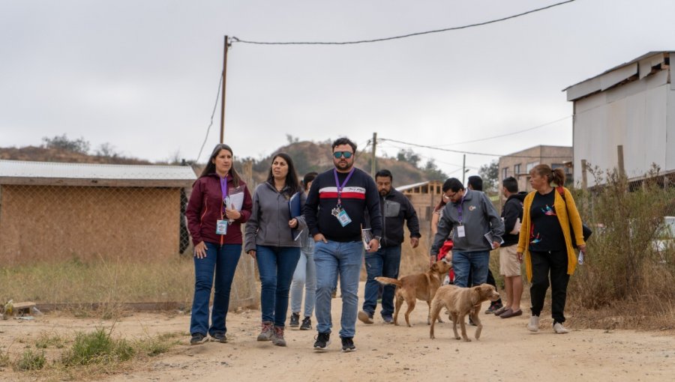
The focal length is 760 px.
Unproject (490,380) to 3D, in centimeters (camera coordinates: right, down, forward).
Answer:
(113, 141, 565)

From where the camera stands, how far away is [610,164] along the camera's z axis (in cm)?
2647

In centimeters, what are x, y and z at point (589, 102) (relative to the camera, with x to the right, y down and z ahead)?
(927, -325, 2802)

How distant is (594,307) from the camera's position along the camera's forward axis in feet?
31.8

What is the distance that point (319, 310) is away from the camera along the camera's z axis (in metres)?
7.38

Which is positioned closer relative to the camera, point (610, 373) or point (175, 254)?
point (610, 373)

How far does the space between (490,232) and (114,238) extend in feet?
35.1

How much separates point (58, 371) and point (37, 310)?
4.27 metres

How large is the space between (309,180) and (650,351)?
5001 millimetres

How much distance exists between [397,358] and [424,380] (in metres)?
1.18

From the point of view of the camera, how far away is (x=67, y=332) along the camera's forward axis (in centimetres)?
853

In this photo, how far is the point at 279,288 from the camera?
7926 mm

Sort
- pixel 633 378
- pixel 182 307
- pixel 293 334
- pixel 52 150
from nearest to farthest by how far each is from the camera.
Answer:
1. pixel 633 378
2. pixel 293 334
3. pixel 182 307
4. pixel 52 150

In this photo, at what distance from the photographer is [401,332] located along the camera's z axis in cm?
921

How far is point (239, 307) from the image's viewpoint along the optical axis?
11.4 m

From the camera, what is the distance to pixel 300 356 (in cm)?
714

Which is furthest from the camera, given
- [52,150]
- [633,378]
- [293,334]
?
[52,150]

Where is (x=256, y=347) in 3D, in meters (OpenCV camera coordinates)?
(-0.83, 1.59, 7.72)

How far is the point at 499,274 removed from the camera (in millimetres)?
14258

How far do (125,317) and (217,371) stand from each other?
13.2 feet

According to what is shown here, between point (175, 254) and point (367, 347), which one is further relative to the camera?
point (175, 254)

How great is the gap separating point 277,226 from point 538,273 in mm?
3095

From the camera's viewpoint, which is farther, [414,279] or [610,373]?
[414,279]
